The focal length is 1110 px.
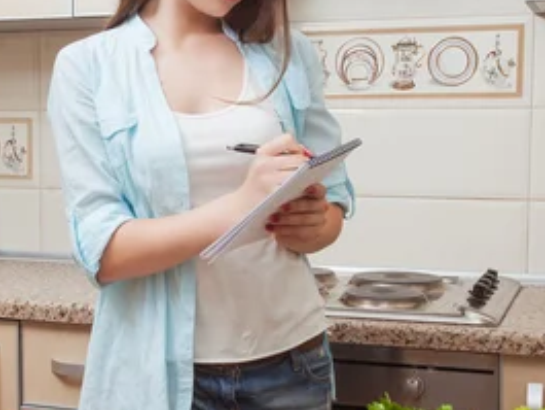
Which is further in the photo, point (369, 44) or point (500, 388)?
point (369, 44)

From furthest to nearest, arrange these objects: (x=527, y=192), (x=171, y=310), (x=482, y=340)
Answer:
(x=527, y=192) → (x=482, y=340) → (x=171, y=310)

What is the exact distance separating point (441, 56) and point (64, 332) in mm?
1031

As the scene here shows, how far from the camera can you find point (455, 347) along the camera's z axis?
1.98 meters

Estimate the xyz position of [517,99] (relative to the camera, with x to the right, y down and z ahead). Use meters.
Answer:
(0.53, -0.23, 2.47)

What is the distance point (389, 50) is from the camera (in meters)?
2.54

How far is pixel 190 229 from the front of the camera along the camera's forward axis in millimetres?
1490

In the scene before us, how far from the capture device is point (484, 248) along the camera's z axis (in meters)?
2.51

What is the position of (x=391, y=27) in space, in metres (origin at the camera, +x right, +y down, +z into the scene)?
(0.27, -0.40, 2.53)

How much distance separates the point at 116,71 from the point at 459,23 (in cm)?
110

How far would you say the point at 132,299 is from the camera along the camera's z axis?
64.9 inches

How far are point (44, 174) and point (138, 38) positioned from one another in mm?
1259

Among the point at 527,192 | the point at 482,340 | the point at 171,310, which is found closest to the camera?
the point at 171,310

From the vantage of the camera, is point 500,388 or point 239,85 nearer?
point 239,85

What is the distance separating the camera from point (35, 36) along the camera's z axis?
281 cm

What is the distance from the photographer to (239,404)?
5.41 feet

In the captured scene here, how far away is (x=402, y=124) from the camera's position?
2544 mm

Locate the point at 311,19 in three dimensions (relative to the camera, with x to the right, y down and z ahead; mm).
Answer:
(89, -429, 2585)

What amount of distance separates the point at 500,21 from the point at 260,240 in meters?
1.08

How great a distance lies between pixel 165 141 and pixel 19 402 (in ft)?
3.03

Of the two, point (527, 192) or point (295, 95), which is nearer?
point (295, 95)

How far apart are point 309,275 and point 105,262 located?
0.35 metres

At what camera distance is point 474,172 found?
8.22ft
